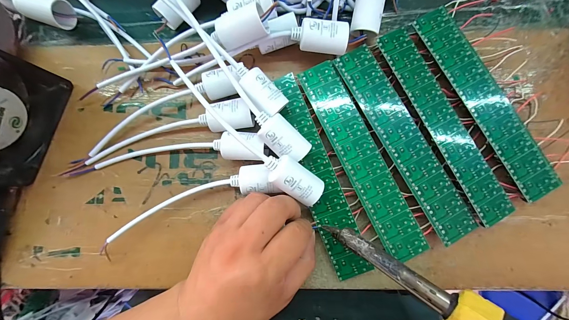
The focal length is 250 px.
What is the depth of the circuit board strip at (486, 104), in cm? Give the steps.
Edge pixels: (428, 12), (546, 194)
Actual size ≈ 21.4 cm
Apparent size = √((546 - 428)² + (194 - 12)²) = 217 px
Distance = focal length · actual size / apparent size = 250 · 21.4 / 217 = 24.7 cm
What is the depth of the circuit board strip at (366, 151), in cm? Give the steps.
Edge pixels: (312, 67), (413, 257)
Actual size ≈ 20.7 cm
Apparent size = √((413 - 312)² + (257 - 67)²) = 215 px
Distance = focal length · actual size / apparent size = 250 · 20.7 / 215 = 24.1 cm
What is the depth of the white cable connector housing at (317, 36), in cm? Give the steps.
Edge pixels: (291, 32), (348, 38)
Actual size ≈ 5.5 cm
Apparent size = √((348 - 291)² + (38 - 32)²) = 57 px
Distance = focal length · actual size / apparent size = 250 · 5.5 / 57 = 24.1 cm
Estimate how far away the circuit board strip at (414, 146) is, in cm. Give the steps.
Edge pixels: (349, 52), (462, 237)
Actual size ≈ 20.6 cm
Apparent size = √((462 - 349)² + (237 - 52)²) = 217 px
Distance = focal length · actual size / apparent size = 250 · 20.6 / 217 = 23.7 cm
